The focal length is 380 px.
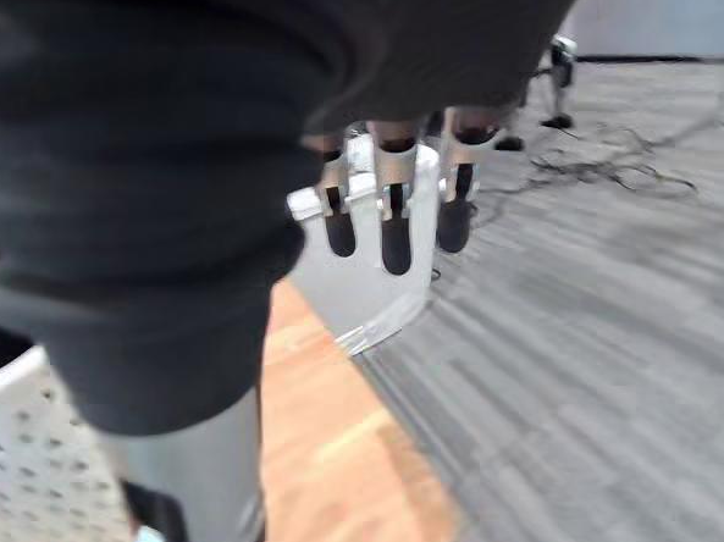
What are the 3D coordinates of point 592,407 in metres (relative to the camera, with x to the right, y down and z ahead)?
(0.498, 0.295, 0.850)

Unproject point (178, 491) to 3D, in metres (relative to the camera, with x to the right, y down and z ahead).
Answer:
(-0.036, 0.043, 0.072)

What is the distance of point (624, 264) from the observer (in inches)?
46.76

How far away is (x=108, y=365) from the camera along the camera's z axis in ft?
0.190

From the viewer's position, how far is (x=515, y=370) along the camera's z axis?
949mm

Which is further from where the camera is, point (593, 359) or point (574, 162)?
point (574, 162)

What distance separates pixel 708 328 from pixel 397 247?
1.137 metres

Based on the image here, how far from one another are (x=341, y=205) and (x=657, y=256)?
1.346 m

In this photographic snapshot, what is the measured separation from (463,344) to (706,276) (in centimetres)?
70.2

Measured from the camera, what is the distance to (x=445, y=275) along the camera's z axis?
1.277 meters

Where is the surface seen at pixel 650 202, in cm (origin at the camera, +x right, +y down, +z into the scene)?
(101.6, -24.2, 142.5)

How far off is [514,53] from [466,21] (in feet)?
0.057

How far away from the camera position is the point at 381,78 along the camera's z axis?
79mm

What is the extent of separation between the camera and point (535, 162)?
1820 millimetres

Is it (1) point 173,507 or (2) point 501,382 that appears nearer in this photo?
(1) point 173,507

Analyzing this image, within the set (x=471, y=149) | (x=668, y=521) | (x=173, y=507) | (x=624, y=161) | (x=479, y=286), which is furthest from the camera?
(x=624, y=161)

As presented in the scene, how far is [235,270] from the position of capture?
6.1 centimetres

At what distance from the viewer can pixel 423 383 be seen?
0.956 metres

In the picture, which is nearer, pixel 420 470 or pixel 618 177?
pixel 420 470

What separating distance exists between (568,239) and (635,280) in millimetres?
251

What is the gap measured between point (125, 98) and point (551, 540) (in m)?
0.863

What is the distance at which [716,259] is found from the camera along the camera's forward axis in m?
1.152

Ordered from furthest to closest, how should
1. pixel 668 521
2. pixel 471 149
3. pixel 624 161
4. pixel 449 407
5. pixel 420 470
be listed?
pixel 624 161 > pixel 449 407 > pixel 668 521 > pixel 420 470 > pixel 471 149
